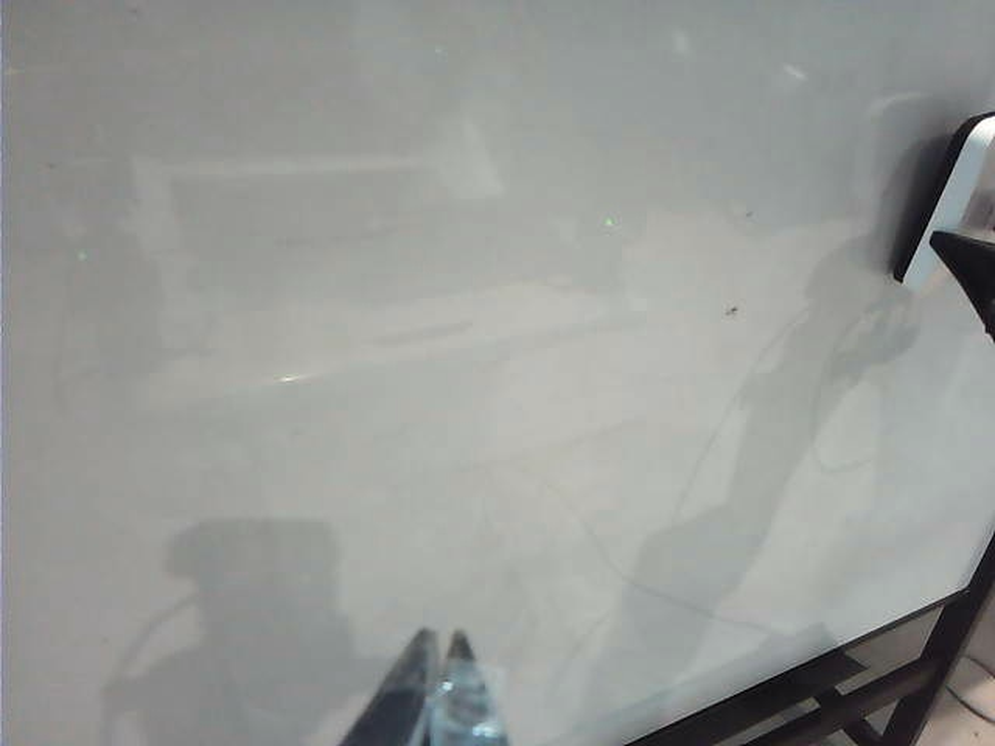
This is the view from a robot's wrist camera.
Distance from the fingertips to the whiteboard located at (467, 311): 298 mm.
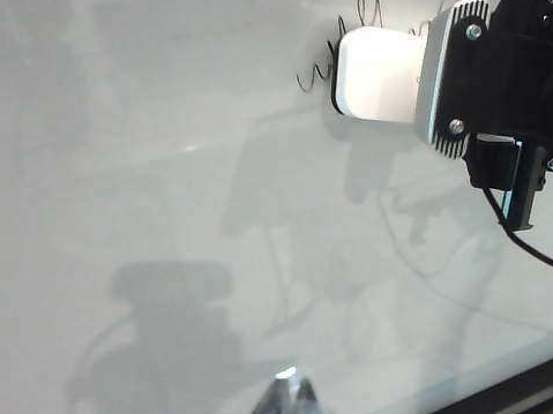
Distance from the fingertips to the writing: 306 mm.
